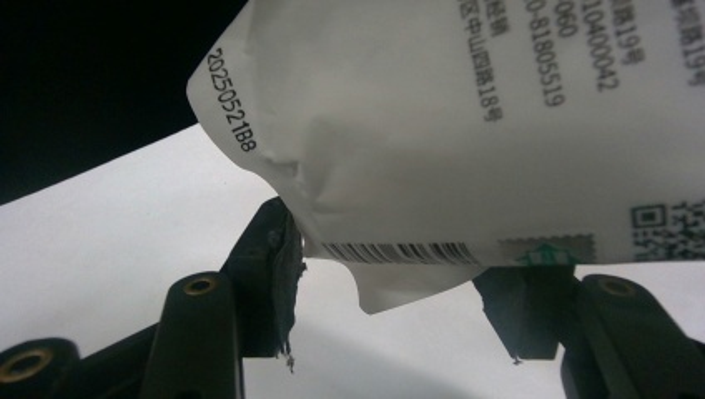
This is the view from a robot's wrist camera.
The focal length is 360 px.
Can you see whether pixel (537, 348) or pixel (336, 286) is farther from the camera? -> pixel (336, 286)
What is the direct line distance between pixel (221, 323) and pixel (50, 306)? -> 202 millimetres
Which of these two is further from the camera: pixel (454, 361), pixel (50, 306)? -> pixel (50, 306)
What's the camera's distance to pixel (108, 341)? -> 174 millimetres
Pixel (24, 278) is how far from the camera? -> 218 millimetres
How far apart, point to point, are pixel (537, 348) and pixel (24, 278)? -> 278 millimetres
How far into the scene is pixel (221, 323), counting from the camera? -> 60 millimetres
